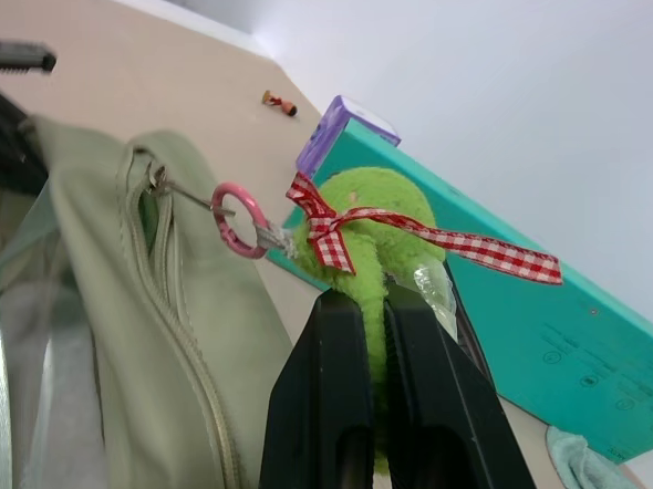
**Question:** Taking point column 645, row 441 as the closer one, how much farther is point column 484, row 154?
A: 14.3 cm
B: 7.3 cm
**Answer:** A

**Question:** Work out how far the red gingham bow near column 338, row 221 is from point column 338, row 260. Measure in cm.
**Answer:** 1.1 cm.

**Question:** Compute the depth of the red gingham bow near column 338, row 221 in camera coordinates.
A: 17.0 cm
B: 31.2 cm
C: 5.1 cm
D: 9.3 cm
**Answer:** D

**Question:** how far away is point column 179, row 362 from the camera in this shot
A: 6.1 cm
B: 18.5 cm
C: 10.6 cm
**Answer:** C

